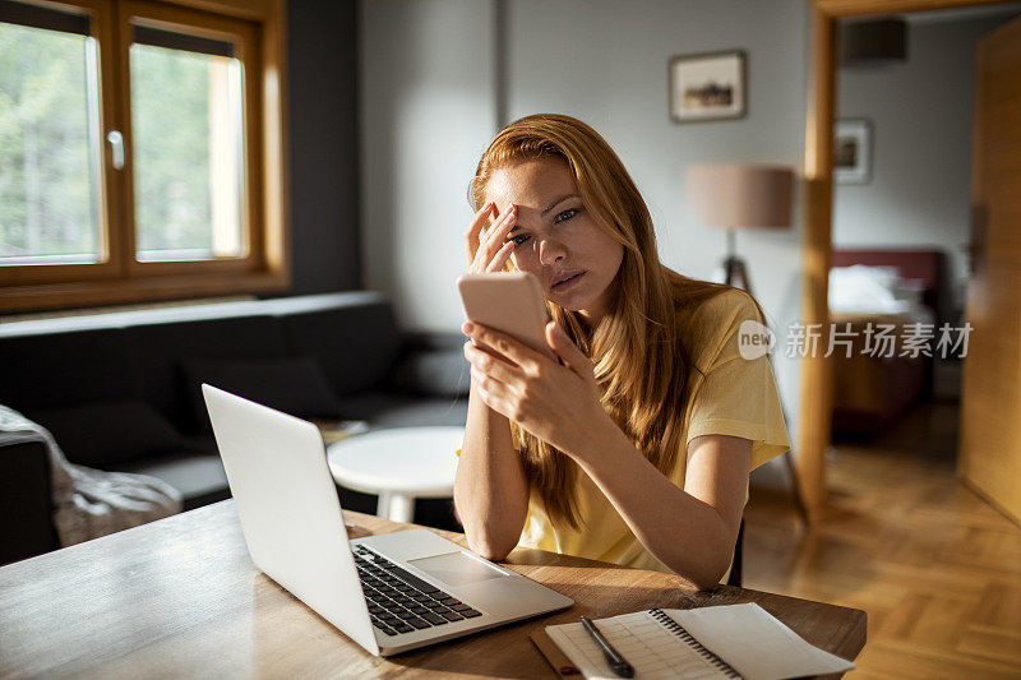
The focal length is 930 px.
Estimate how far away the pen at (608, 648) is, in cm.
84.8
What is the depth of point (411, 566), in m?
0.985
